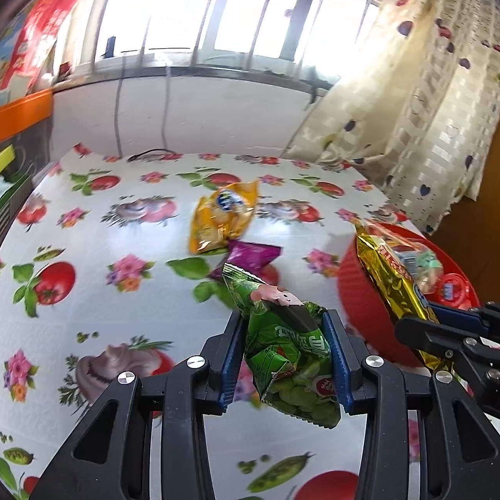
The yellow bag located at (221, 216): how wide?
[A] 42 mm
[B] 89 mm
[B]
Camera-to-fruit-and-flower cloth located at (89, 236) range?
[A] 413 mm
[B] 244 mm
[B]
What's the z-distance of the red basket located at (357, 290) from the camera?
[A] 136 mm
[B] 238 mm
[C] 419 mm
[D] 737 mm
[B]
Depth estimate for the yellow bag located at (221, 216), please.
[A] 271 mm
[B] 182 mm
[A]
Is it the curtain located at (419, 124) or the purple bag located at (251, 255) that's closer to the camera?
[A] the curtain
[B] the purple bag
[B]
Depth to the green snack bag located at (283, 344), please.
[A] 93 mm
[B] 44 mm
[A]
